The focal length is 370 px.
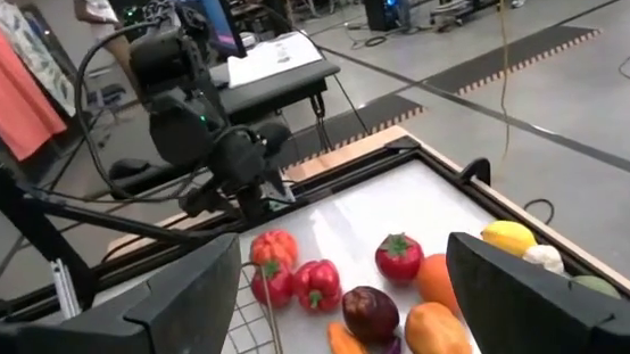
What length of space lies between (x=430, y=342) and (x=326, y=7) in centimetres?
677.6

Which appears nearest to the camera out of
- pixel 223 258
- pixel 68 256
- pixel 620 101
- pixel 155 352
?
pixel 155 352

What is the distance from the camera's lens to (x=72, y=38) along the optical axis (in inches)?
200.16

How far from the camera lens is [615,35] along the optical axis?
3436mm

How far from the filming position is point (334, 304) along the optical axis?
535 millimetres

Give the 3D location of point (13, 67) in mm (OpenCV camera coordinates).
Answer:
(-3074, -1109, 3710)

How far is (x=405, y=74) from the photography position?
161.06 inches

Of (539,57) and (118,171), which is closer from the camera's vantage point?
(118,171)

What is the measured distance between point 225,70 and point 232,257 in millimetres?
1363

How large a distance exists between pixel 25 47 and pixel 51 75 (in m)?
0.386

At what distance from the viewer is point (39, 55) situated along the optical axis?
431.5 centimetres

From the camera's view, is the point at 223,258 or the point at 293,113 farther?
the point at 293,113

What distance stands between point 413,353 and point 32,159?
4618 mm

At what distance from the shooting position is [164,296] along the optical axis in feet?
0.219

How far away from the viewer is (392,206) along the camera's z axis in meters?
0.718

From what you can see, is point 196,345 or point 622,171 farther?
point 622,171

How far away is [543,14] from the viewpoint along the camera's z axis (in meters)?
4.569

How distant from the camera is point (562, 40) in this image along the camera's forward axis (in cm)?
368.4

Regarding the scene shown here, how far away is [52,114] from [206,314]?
4.979 m

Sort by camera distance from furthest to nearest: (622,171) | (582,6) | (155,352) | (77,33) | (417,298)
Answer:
(77,33) → (582,6) → (622,171) → (417,298) → (155,352)

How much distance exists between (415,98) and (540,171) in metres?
1.560

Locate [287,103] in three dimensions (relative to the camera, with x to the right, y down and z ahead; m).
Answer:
(-0.086, -0.226, 1.137)

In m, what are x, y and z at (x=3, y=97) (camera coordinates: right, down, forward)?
(-3.063, -0.782, 3.578)
